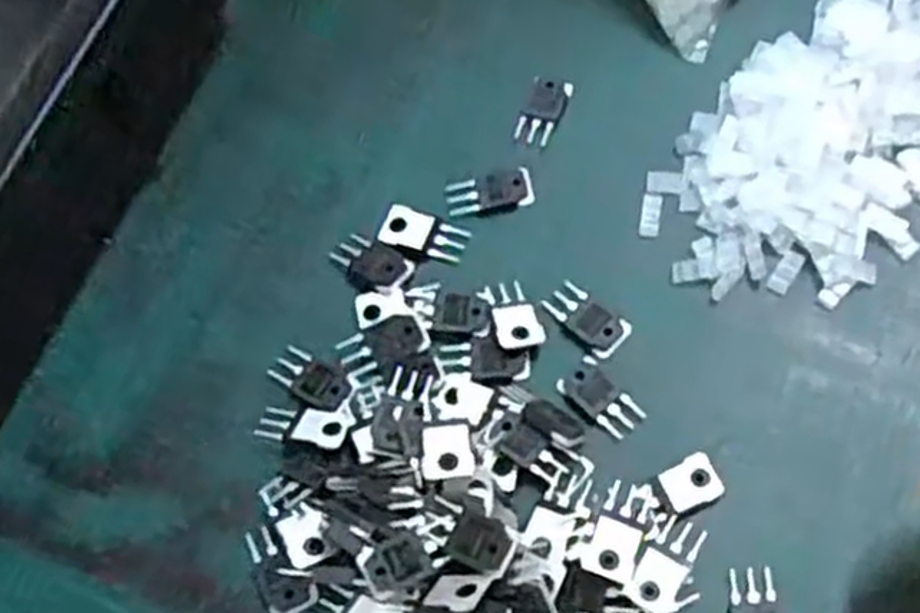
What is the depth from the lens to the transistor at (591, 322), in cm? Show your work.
Edges: (552, 291), (619, 348)
Physical size parallel to the image plane ≈ 3.0 cm
Apparent size = sqrt((619 - 552)^2 + (348 - 291)^2) = 88 px
Focal length ≈ 1030 px
Distance from the camera = focal length * physical size / apparent size = 1030 * 3.0 / 88 = 35.1 cm
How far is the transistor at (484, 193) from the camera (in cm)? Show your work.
Edges: (446, 203), (533, 184)
Physical size parallel to the image plane ≈ 3.3 cm
Apparent size = sqrt((533 - 446)^2 + (203 - 184)^2) = 89 px
Distance from the camera = focal length * physical size / apparent size = 1030 * 3.3 / 89 = 38.2 cm
